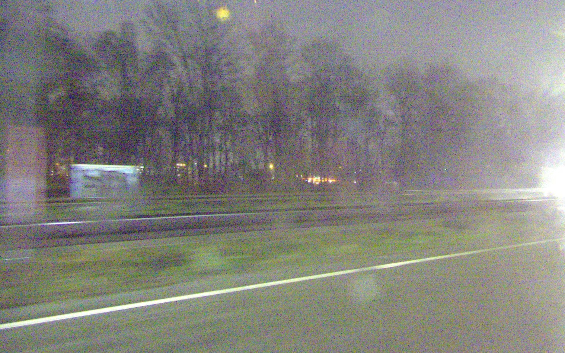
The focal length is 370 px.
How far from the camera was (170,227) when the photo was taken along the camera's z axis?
5.77m

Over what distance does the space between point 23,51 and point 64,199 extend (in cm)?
1067

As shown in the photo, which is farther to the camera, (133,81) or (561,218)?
(133,81)

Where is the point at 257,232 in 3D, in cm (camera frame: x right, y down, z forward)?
(-47, 100, 691)

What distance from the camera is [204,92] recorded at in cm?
3293

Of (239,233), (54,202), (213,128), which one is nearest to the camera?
(239,233)

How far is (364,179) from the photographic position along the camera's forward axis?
91.4 ft

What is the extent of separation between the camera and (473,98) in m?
30.2

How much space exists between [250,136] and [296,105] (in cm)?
1160

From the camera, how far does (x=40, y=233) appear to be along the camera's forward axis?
5.15 metres

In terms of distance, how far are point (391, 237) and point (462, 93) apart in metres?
28.1

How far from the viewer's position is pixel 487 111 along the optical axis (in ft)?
95.2

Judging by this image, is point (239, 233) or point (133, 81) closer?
point (239, 233)

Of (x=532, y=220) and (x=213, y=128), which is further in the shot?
(x=213, y=128)

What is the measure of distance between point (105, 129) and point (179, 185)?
12.7m

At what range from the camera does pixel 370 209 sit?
752cm

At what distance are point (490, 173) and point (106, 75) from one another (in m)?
31.8

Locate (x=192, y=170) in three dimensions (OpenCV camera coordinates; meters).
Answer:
(-4.77, -0.31, 20.02)

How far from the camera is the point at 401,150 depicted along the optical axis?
3065 centimetres

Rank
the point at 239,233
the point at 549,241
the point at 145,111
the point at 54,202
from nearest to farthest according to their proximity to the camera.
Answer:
the point at 239,233 → the point at 549,241 → the point at 54,202 → the point at 145,111

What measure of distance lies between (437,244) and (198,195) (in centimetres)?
1152

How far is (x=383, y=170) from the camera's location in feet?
90.3

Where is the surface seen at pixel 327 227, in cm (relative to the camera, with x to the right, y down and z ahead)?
(97, 104, 782)
